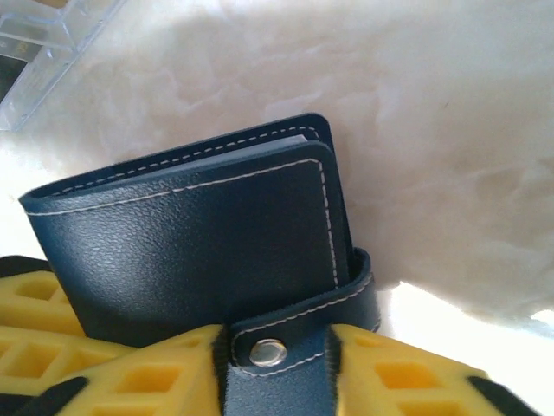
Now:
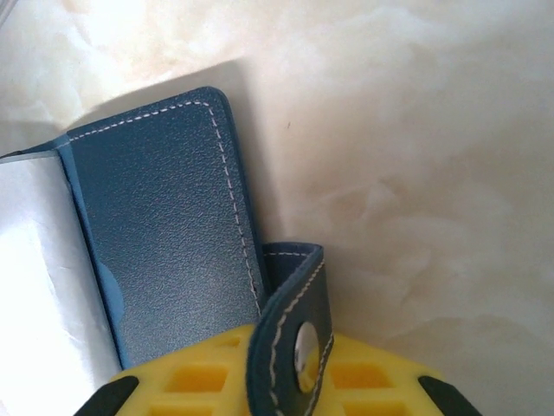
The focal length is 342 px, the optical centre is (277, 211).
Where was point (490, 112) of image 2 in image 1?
out of view
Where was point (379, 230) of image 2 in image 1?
[528, 207]
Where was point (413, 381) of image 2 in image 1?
on the gripper
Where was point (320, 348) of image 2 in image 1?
on the gripper
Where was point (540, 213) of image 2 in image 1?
out of view
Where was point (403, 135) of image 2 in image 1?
out of view
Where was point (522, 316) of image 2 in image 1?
out of view
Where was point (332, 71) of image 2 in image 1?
[507, 54]
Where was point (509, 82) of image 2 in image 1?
out of view
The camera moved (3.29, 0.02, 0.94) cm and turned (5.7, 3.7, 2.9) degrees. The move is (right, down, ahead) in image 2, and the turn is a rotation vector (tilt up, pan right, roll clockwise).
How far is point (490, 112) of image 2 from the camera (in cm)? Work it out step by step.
Same point in image 1: out of view, so can't triangulate
Depth: about 6.1 cm
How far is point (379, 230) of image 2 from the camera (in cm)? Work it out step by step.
Same point in image 1: (528, 207)
Lens distortion: small
Corrected for the turn = (528, 207) rotated by (-5.7, -3.7, -2.9) degrees = (496, 229)
Parallax in x = 496 - 379 = 117 px
Pixels from centre = 496 - 277 = 219 px
Depth = (focal length * move right - pixels from centre * move ahead) / parallax = (342 * 3.29 - 219 * 0.94) / 117 = (1125.18 - 205.86) / 117 = 919.32 / 117 = 7.9 cm
